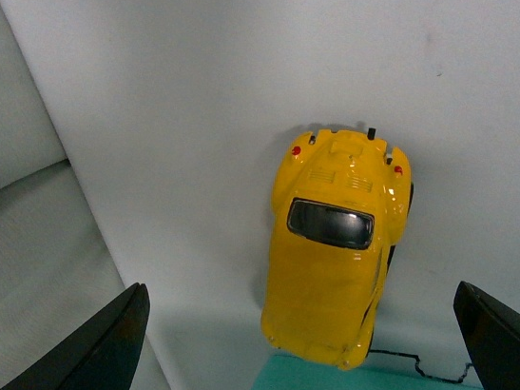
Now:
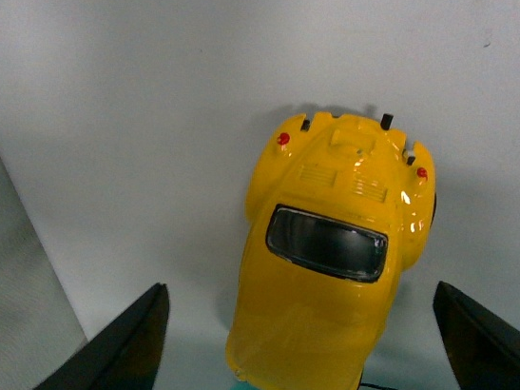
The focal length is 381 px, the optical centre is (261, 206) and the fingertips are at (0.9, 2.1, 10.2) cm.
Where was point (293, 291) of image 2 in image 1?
[309, 260]
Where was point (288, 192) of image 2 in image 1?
[301, 189]
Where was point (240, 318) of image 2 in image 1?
[271, 287]
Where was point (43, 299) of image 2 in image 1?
[108, 291]
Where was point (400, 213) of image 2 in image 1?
[383, 199]
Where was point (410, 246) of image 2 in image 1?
[393, 224]
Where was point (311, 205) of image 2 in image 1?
[318, 197]
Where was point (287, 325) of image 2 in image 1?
[306, 287]
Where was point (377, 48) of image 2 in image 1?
[361, 81]
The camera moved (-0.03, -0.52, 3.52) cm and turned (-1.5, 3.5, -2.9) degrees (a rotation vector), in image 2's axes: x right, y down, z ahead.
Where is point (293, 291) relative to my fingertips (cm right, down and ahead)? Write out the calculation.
Match in image 1: (309, 260)
Lens distortion: small
Corrected for the turn = (309, 260) rotated by (1.5, -3.5, 2.9) degrees = (283, 251)
Disparity in y = 251 - 291 = -40 px
Pixels from centre = 251 - 206 = 45 px
Depth = (focal length * move down - pixels from centre * move ahead) / disparity = (381 * (-0.52) - 45 * 3.52) / (-40) = (-198.12 - 158.4) / (-40) = -356.52 / (-40) = 8.9 cm
Right of the camera = (x - centre x) * depth / focal length = (293 - 261) * 8.9 / 381 = 0.7 cm
Down from the camera = (y - centre y) * depth / focal length = (291 - 206) * 8.9 / 381 = 2.0 cm
Offset = (right, down, depth) - fingertips = (0.7, 2.0, 8.9) - (0.9, 2.1, 10.2) = (-0.2, -0.1, -1.3) cm
Between the fingers? yes
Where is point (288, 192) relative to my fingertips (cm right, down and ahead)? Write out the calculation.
Match in image 1: (301, 189)
Lens distortion: small, but the parallax is too slight for a reliable depth
Depth ≈ 8.8 cm
Right of the camera = (x - centre x) * depth / focal length = (288 - 261) * 8.8 / 381 = 0.6 cm
Down from the camera = (y - centre y) * depth / focal length = (192 - 206) * 8.8 / 381 = -0.3 cm
Offset = (right, down, depth) - fingertips = (0.6, -0.3, 8.8) - (0.9, 2.1, 10.2) = (-0.3, -2.4, -1.4) cm
Between the fingers? no
